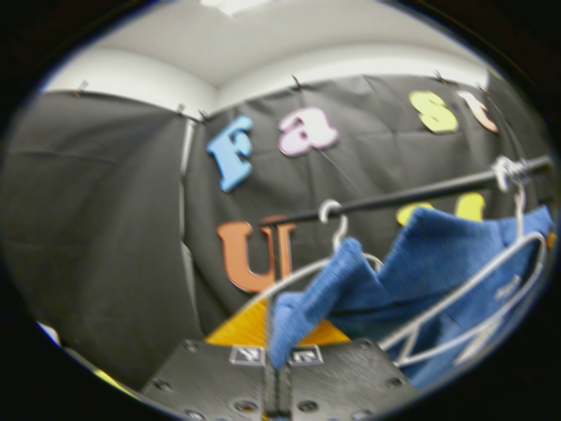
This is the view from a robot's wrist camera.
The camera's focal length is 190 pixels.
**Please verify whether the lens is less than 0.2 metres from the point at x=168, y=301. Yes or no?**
No

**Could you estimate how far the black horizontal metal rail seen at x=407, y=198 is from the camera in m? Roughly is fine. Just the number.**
0.17

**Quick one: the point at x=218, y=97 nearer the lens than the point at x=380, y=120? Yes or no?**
No

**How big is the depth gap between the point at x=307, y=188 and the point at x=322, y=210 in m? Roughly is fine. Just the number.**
0.35

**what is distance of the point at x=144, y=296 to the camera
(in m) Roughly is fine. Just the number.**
0.49

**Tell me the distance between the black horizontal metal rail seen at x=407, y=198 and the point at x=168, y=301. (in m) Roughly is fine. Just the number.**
0.81

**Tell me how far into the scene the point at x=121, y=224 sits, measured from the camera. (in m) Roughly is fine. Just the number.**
0.51

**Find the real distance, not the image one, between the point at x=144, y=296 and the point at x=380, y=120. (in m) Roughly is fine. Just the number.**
1.15

